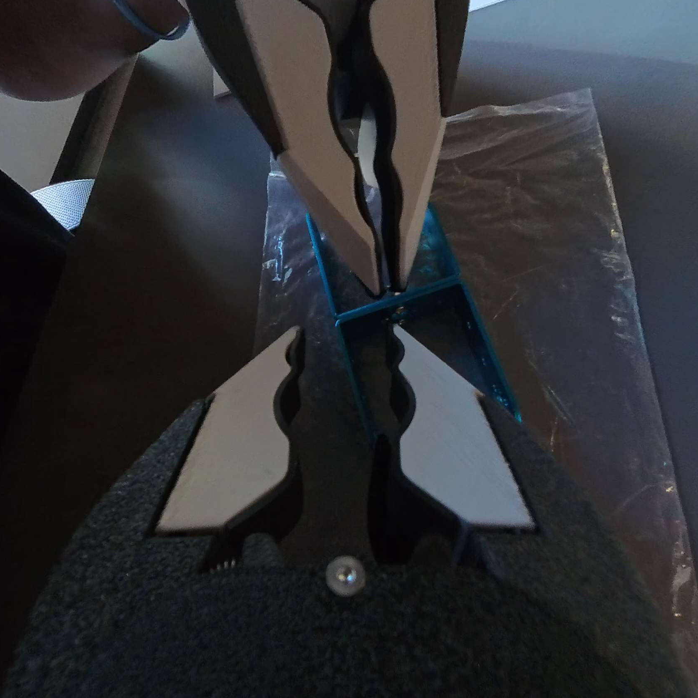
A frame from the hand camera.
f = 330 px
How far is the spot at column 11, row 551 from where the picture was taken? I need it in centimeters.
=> Around 17.0 centimeters
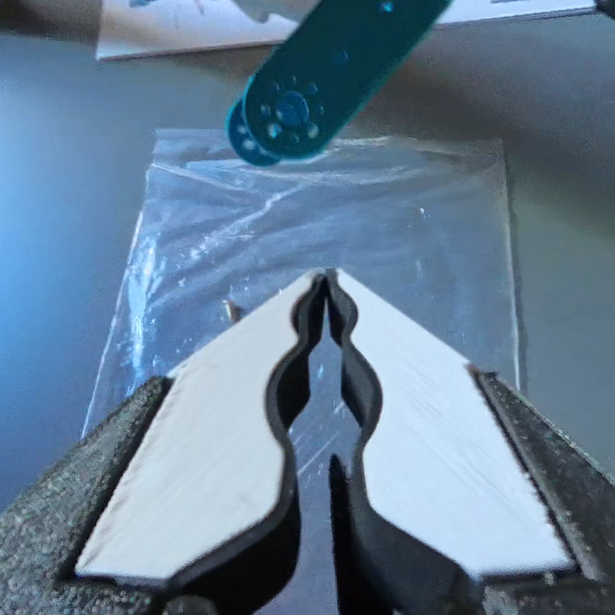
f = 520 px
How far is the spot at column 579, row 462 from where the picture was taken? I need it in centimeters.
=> Around 7.5 centimeters
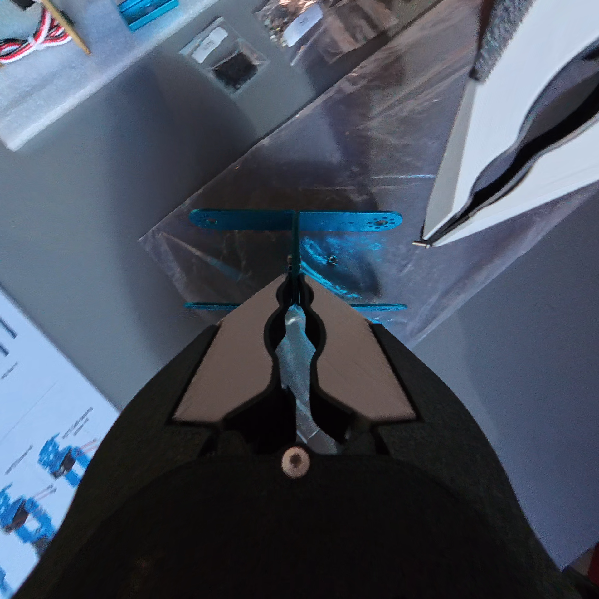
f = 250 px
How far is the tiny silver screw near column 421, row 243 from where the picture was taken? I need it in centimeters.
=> Around 13.8 centimeters
